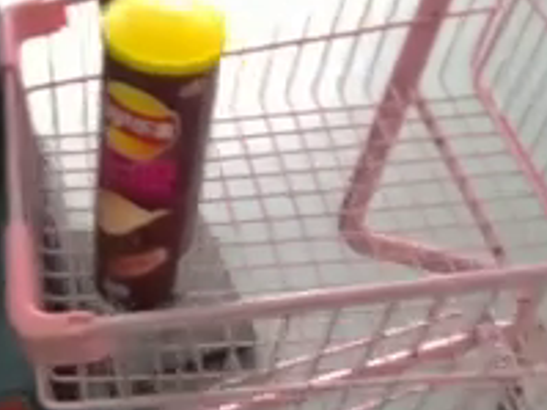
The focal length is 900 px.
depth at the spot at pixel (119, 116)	48 cm
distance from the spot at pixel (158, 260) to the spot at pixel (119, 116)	11 cm
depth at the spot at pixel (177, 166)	51 cm
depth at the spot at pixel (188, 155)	50 cm
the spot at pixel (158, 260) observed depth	56 cm
